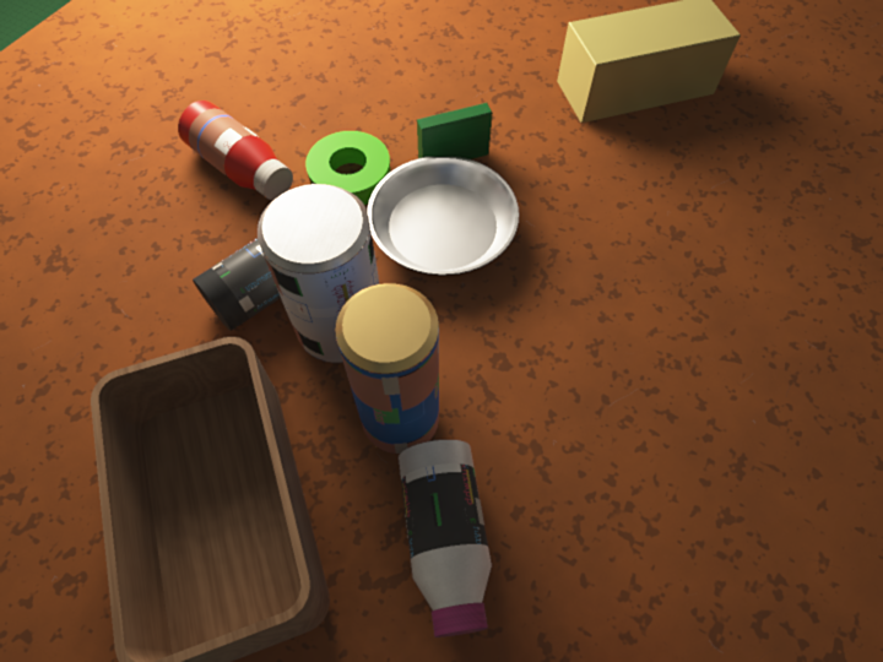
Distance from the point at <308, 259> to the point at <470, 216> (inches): 7.8
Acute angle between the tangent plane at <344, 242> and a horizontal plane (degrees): 1
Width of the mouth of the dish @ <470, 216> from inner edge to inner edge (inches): 4.5
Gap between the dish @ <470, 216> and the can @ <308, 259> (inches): 1.1
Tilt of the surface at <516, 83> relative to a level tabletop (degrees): 0
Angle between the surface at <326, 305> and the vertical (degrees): 0
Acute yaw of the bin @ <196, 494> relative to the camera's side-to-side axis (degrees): 70
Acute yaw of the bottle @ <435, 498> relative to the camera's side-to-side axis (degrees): 82
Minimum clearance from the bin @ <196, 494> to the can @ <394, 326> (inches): 2.0
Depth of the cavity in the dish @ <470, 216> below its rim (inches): 0.7
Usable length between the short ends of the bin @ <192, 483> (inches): 6.4
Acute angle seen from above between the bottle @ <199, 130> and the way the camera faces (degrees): 49
